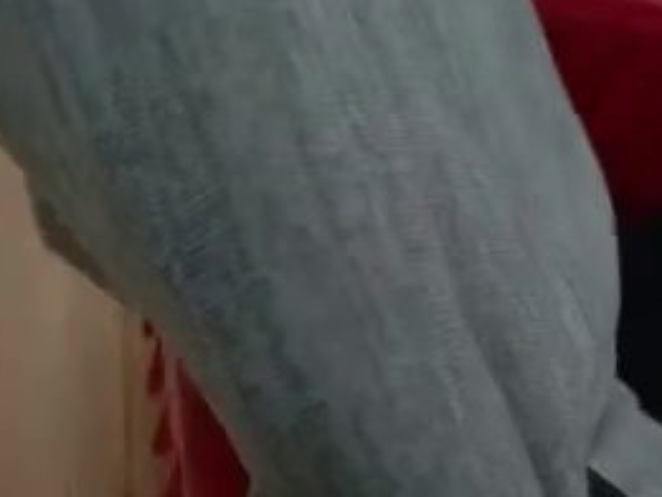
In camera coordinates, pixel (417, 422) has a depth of 7.0 centimeters.
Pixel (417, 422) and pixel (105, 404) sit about 40.6 centimeters from each other.
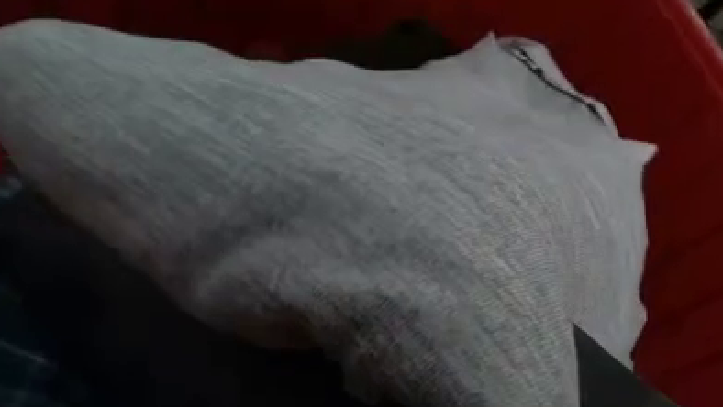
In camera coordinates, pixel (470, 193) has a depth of 7.7 centimeters.
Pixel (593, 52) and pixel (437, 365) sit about 36.8 centimeters from each other.
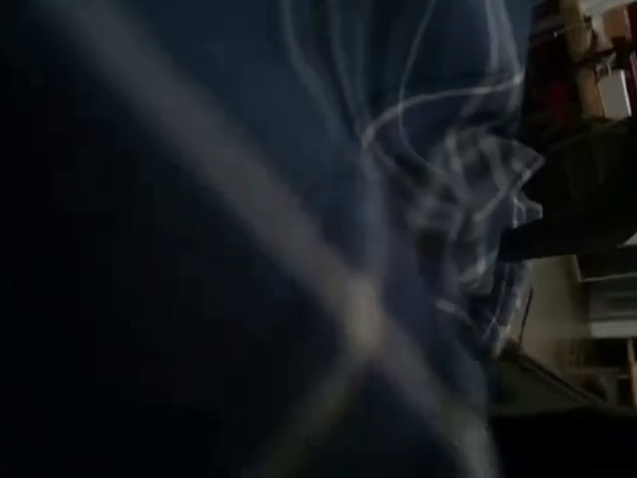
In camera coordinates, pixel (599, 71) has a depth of 205.1 centimeters.
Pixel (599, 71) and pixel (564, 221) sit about 242.0 centimeters from each other.
